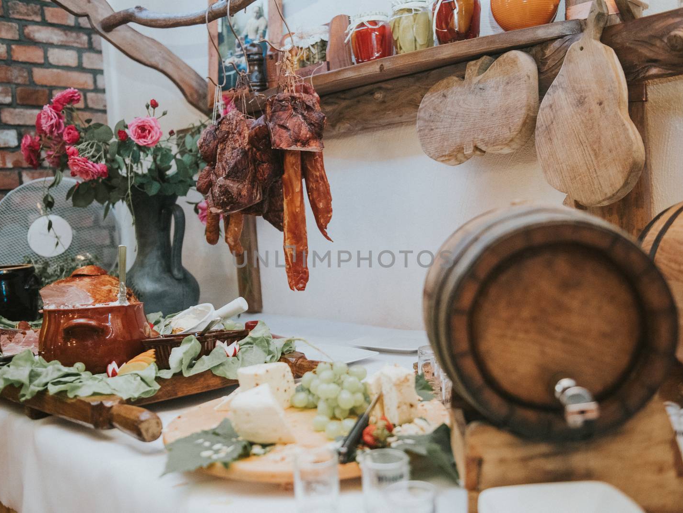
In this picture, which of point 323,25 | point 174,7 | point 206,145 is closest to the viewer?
point 206,145

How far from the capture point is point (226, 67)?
6.75 ft

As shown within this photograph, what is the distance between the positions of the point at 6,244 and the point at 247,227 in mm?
856

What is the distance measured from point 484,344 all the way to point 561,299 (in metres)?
0.09

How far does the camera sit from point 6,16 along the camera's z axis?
2.42m

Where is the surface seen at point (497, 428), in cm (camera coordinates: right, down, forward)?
(16, 17, 60)

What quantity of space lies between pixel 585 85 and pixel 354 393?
30.5 inches

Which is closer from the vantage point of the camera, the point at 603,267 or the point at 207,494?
the point at 603,267

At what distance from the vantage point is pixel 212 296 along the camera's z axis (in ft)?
8.02

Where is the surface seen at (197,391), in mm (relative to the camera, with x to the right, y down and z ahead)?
(-246, 230, 1018)

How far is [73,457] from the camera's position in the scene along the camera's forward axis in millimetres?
853

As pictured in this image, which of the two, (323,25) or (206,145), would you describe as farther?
(323,25)

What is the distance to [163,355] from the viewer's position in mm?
1062

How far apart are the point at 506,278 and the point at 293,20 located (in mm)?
1664

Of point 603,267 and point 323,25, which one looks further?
point 323,25

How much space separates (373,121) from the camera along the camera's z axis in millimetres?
1724

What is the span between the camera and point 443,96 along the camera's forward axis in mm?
1399

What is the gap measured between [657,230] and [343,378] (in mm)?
505

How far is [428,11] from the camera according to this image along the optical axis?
1.42m

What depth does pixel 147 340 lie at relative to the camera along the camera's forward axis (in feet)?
3.54

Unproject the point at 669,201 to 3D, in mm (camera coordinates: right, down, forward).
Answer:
(686, -116, 1250)

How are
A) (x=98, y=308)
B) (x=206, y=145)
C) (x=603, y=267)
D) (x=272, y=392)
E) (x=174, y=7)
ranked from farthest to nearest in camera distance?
(x=174, y=7) > (x=206, y=145) > (x=98, y=308) > (x=272, y=392) > (x=603, y=267)

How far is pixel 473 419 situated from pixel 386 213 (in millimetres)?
1210
